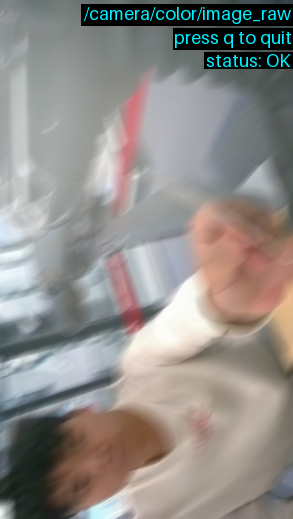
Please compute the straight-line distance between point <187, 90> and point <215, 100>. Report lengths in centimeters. 40cm
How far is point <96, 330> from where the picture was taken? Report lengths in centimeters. 322cm
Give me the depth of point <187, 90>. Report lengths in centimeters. 198cm
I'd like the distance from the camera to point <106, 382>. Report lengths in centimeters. 314cm
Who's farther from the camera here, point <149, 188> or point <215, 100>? Point <149, 188>
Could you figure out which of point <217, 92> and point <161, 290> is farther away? Point <161, 290>
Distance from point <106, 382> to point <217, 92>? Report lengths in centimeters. 306cm
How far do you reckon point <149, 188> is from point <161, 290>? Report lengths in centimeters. 134cm
